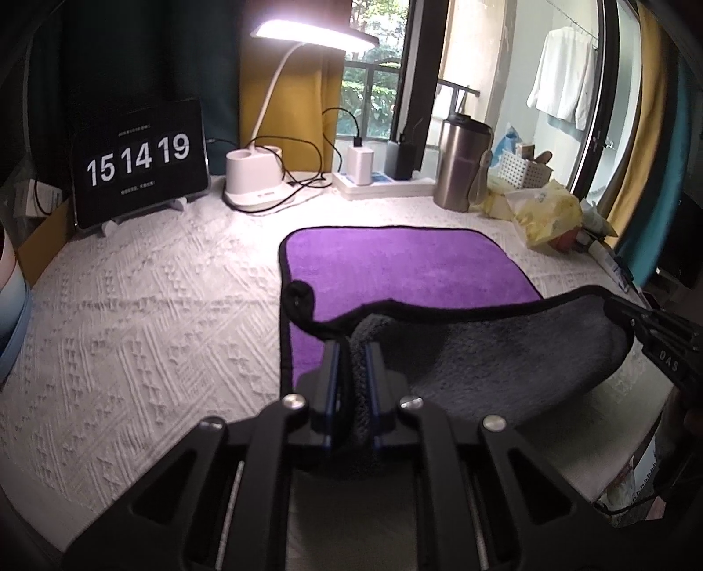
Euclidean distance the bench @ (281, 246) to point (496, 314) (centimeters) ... no bench in this image
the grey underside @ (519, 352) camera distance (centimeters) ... 13.7
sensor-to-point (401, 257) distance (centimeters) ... 30.1
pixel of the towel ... (396, 267)
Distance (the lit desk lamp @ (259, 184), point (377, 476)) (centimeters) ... 40.7
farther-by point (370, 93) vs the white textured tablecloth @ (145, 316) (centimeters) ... 147.7
